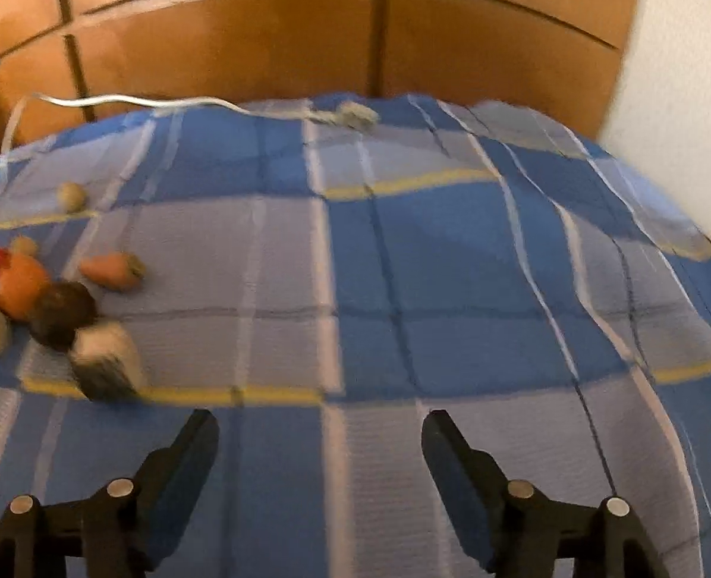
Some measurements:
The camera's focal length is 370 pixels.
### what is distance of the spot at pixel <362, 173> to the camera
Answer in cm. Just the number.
26.2

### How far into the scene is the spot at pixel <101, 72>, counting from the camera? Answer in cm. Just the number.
32.8

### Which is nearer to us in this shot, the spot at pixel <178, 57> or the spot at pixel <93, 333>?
spot at pixel <93, 333>

